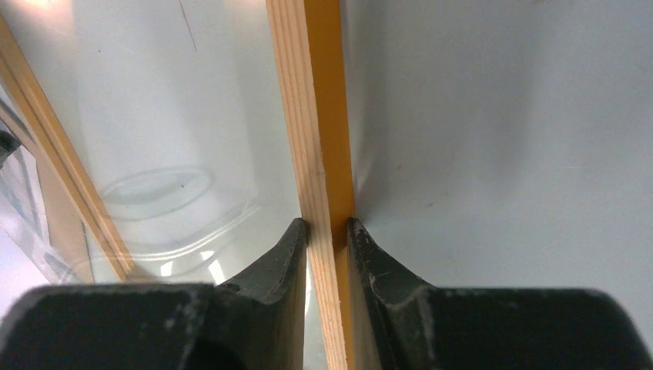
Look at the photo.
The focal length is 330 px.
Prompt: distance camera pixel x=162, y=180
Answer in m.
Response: 0.243 m.

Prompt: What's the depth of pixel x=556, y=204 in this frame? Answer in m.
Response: 0.099 m.

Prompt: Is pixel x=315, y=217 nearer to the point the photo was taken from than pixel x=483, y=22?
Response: No.

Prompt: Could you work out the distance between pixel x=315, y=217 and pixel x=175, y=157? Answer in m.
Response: 0.128 m.

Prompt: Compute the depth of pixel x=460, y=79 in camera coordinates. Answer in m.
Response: 0.097 m.

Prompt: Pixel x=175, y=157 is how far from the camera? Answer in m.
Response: 0.214 m.

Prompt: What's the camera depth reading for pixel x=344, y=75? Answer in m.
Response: 0.112 m.

